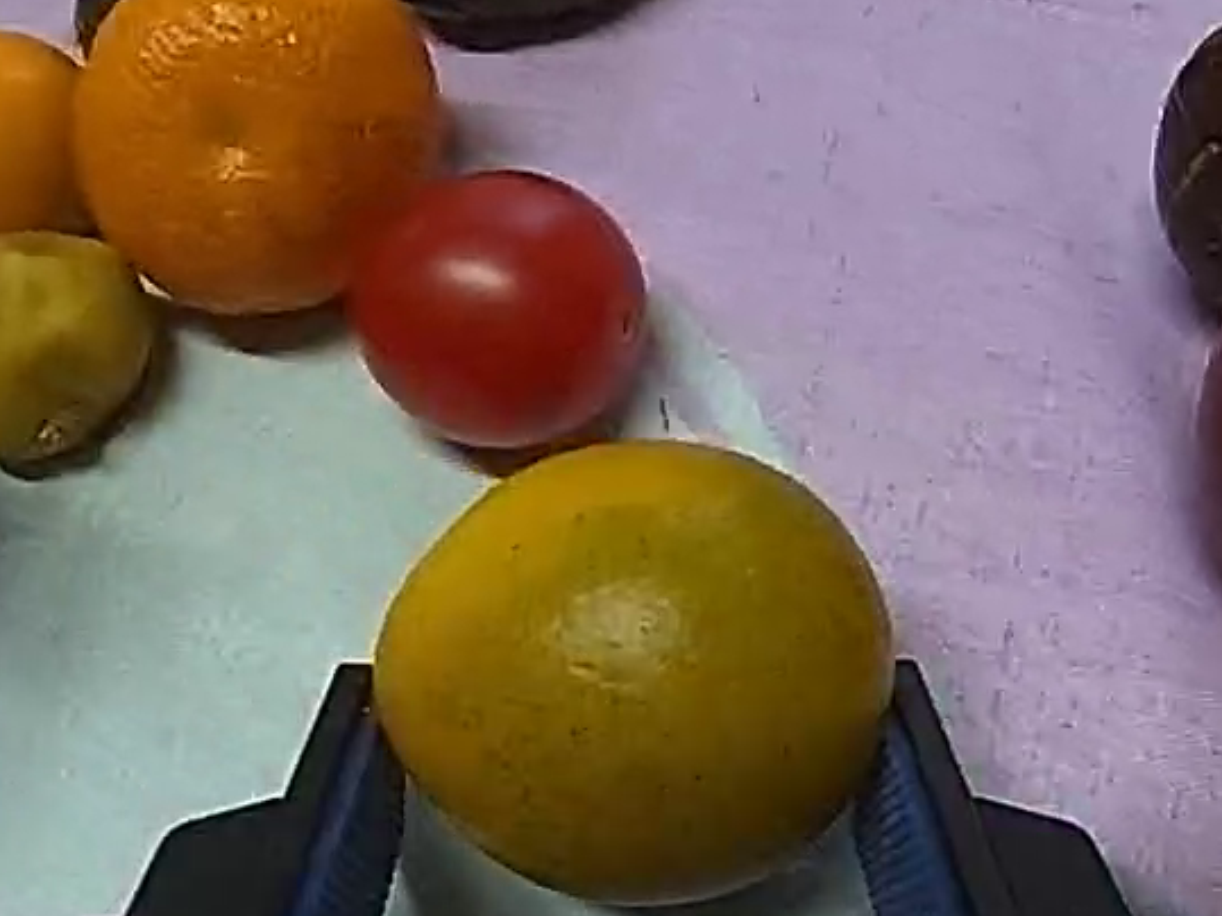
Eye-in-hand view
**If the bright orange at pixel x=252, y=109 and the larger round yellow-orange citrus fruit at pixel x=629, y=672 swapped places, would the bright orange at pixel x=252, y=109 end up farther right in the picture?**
yes

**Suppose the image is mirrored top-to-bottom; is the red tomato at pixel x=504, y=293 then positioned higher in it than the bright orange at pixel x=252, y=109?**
yes

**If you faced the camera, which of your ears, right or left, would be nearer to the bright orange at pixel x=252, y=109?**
right

